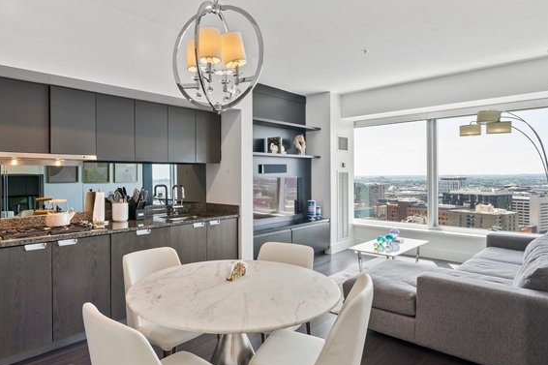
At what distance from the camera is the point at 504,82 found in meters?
4.90

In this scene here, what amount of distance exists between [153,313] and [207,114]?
3032mm

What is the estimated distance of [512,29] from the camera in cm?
364

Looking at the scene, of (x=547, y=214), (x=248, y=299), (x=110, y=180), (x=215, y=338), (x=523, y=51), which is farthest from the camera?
(x=547, y=214)

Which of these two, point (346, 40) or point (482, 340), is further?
point (346, 40)

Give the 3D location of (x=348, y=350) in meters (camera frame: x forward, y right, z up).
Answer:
(1.56, 0.28, -0.67)

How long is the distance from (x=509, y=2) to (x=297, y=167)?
368 centimetres

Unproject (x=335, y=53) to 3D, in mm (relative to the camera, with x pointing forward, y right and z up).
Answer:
(4223, 647, 1423)

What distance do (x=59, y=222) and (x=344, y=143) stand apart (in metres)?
4.68

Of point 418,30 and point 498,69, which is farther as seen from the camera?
point 498,69

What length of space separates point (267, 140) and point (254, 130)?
338mm

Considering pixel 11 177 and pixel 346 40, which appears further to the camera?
pixel 346 40

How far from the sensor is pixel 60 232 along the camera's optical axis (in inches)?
110

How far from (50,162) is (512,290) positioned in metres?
3.45

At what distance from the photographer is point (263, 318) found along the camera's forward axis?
155 cm

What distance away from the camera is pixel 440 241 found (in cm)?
597

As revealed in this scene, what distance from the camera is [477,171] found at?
5.78m

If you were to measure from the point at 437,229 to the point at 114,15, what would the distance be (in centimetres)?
536

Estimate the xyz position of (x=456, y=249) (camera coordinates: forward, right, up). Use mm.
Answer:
(5817, 2617, -967)

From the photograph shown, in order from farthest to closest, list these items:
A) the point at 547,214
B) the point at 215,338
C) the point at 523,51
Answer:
the point at 547,214 → the point at 523,51 → the point at 215,338

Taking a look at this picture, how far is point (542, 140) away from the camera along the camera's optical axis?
525 cm

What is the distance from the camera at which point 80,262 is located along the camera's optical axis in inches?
110

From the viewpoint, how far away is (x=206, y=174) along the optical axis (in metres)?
4.53
